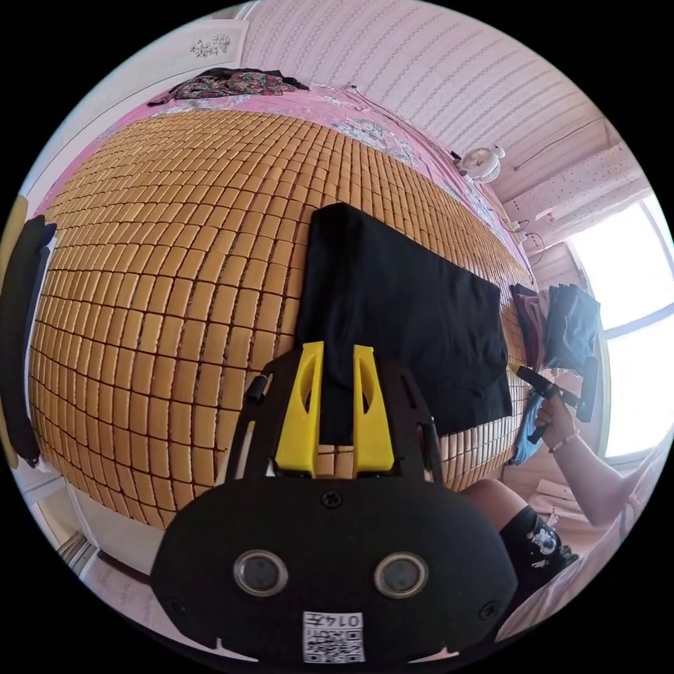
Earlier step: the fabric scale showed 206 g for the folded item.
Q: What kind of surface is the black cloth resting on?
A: A tan mat of small rectangular tiles
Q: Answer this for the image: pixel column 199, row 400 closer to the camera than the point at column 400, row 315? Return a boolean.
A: True
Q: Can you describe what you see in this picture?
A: A black piece of folded cloth lies on a tan tiled mat in front of a gripper with yellow fingers, in a pink room where a person at the right holds another tool.
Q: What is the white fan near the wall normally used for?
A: Moving air to cool people
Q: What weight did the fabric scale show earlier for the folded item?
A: The scale showed 206 g.
